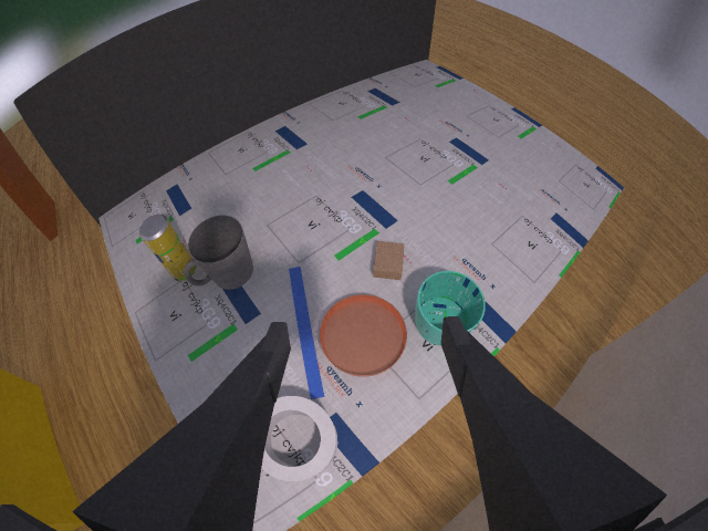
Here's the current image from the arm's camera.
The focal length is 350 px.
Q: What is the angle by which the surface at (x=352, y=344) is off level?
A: 0 degrees
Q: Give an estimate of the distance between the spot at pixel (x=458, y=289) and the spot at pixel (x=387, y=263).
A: 4.8 inches
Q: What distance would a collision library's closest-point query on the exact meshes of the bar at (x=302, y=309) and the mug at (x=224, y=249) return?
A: 2.5 inches
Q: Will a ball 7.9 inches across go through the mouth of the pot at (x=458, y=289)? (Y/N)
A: N
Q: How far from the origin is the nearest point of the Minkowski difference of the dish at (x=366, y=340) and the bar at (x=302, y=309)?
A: 0.5 inches
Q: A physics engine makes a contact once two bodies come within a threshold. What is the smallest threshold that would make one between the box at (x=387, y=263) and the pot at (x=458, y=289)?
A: 2.0 inches
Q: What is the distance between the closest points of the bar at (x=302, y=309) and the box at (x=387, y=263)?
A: 4.6 inches
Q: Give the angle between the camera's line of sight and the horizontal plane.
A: 58 degrees
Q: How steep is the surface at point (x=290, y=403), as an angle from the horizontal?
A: 0 degrees
